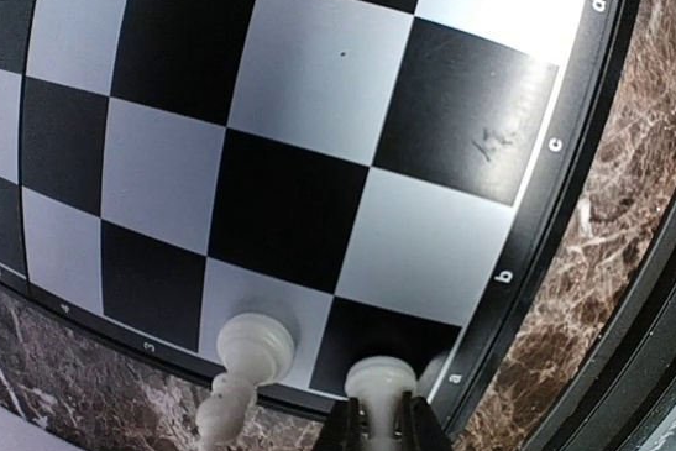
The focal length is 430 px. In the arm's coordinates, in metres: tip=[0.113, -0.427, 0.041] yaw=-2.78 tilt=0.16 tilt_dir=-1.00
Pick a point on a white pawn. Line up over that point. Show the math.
White pawn: at (253, 342)
Where the gripper would land: (382, 386)
Error right in the image ≈ -0.029 m
Error up in the image ≈ 0.019 m
Image right, in the arm's axes = (cos(yaw), sin(yaw)) = (cos(-2.78), sin(-2.78)) = (-0.935, -0.354)
Image up, in the arm's axes = (-sin(yaw), cos(yaw)) = (0.354, -0.935)
Move = error right × image right + error up × image up = -0.029 × (-0.935, -0.354) + 0.019 × (0.354, -0.935) = (0.034, -0.007) m
Target = tip + move = (0.113, -0.427) + (0.034, -0.007) = (0.147, -0.434) m
Distance to move = √(0.034² + (-0.007)²) = 0.035 m
Lined up before the move (within 0.02 m)? 0.035 ≥ 0.02, so no
